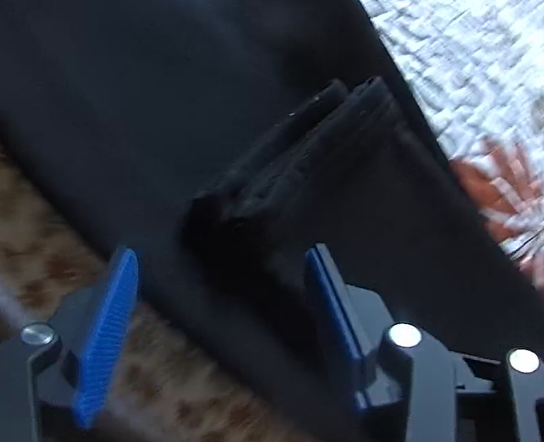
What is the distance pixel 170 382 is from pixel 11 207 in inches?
3.86

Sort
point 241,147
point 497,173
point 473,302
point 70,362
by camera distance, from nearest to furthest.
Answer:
point 70,362, point 241,147, point 473,302, point 497,173

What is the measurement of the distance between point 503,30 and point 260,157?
0.355 meters

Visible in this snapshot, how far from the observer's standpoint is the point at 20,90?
146 millimetres

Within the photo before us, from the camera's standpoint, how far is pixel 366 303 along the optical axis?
96mm

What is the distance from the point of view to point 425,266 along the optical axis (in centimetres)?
21.0

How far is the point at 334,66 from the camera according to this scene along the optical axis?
0.219 m

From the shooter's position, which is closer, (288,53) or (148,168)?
(148,168)

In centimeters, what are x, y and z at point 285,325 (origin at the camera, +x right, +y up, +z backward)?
(0.6, -4.5, -17.6)

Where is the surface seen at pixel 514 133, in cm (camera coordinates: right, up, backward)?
(20.2, 6.2, -29.9)

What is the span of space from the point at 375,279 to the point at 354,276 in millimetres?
13

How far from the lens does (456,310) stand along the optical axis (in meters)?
0.214

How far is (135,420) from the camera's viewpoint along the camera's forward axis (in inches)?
6.24

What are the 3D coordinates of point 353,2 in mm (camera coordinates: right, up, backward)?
(51, 124, -217)

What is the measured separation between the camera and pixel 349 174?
0.195m

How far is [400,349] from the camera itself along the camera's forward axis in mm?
78

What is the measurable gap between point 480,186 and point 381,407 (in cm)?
23.6

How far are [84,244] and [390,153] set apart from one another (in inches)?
6.04

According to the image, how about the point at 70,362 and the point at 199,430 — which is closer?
the point at 70,362

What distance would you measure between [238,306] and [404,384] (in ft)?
0.348

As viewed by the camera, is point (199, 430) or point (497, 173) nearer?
point (199, 430)

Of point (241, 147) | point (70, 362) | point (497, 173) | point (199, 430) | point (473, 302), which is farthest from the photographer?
point (497, 173)

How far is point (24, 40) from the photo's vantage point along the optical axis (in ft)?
0.491
